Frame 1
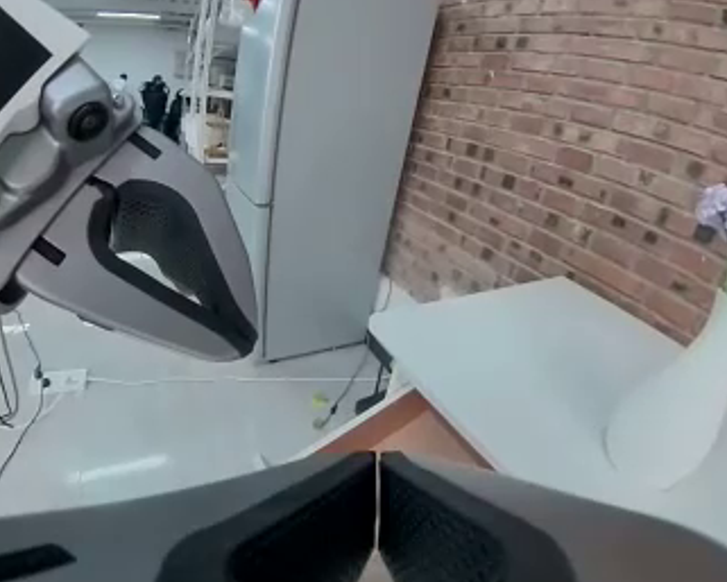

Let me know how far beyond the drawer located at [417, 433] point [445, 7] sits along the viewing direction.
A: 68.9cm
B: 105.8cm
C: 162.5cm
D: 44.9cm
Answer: D
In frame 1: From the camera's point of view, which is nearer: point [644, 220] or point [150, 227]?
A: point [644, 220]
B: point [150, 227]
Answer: B
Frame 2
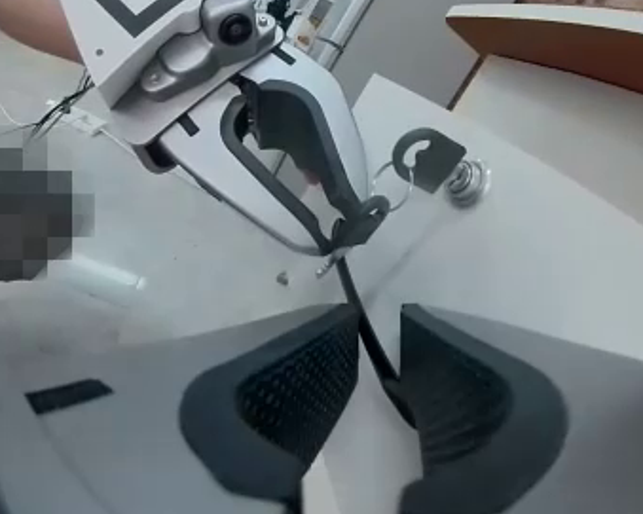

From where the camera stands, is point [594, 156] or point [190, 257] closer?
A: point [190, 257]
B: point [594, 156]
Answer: B
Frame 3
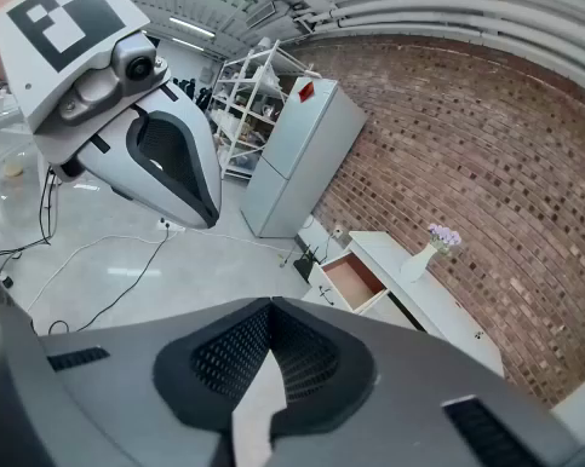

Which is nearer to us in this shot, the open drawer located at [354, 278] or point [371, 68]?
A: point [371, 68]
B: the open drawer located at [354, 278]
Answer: B
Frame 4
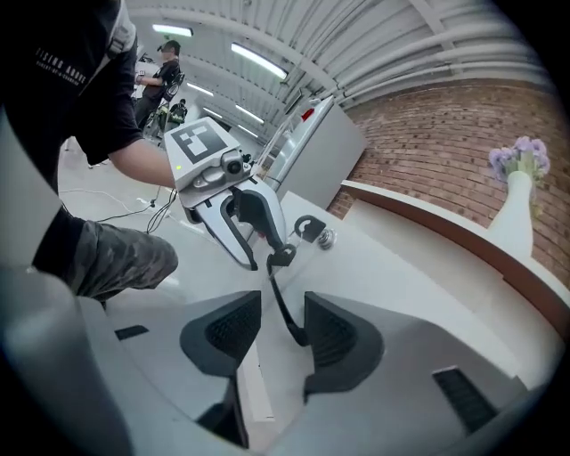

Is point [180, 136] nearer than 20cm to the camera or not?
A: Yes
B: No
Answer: A
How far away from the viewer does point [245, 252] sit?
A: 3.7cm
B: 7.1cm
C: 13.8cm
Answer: C
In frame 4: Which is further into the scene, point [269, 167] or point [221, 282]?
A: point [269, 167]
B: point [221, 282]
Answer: A
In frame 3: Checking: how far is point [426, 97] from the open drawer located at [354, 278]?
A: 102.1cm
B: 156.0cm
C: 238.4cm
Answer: B
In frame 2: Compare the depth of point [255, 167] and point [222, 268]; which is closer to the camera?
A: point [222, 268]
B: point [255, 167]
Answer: B
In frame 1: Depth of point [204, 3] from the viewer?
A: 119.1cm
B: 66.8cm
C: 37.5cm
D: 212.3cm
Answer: D
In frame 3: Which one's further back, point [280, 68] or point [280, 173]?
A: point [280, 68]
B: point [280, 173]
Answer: A
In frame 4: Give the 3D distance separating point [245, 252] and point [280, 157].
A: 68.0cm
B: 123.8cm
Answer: B
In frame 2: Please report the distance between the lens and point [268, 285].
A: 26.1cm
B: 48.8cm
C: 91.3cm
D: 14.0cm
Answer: C
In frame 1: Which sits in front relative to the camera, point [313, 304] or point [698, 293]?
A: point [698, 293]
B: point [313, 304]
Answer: A
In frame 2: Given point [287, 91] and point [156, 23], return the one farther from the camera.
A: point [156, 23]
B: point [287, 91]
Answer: B
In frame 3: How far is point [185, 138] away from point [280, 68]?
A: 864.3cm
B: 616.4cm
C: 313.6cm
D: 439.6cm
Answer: C
